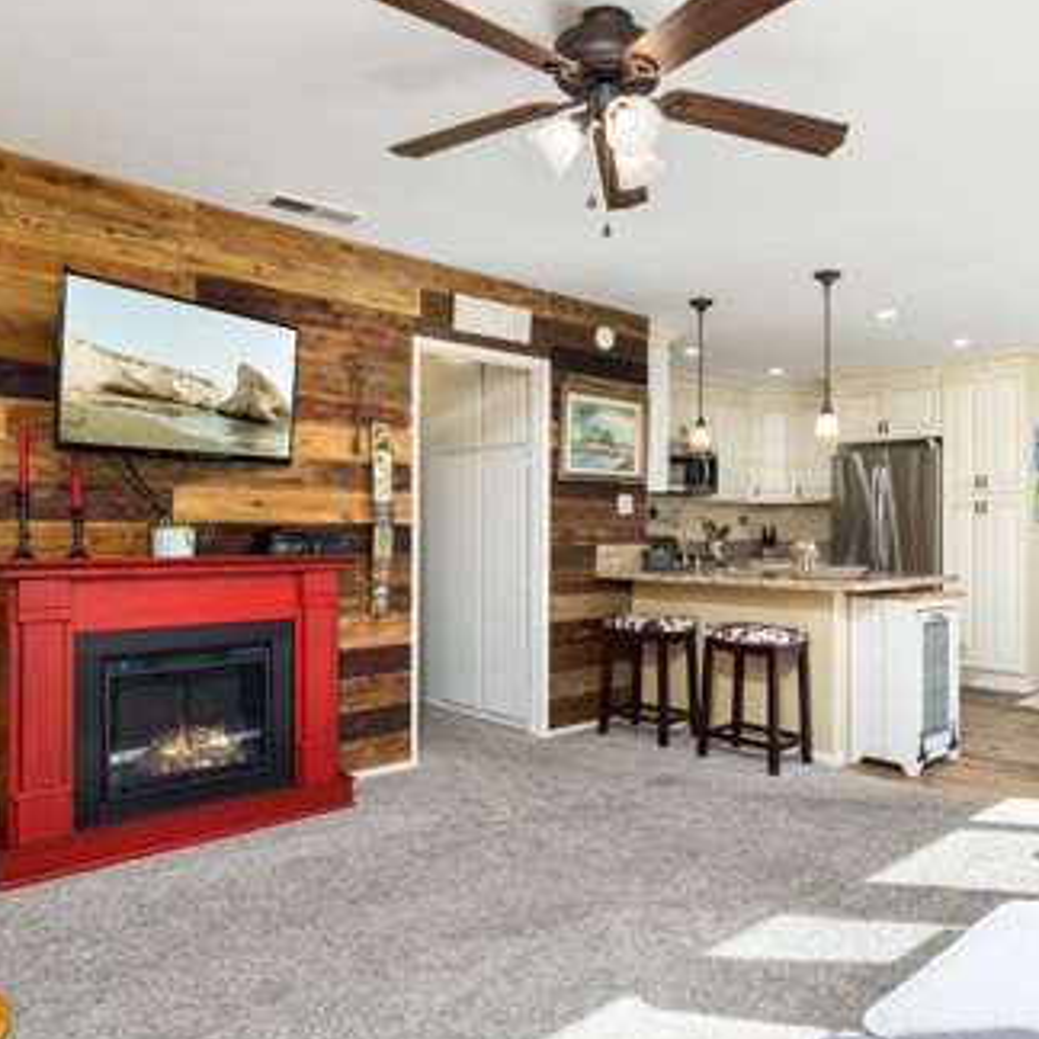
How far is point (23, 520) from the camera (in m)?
2.908
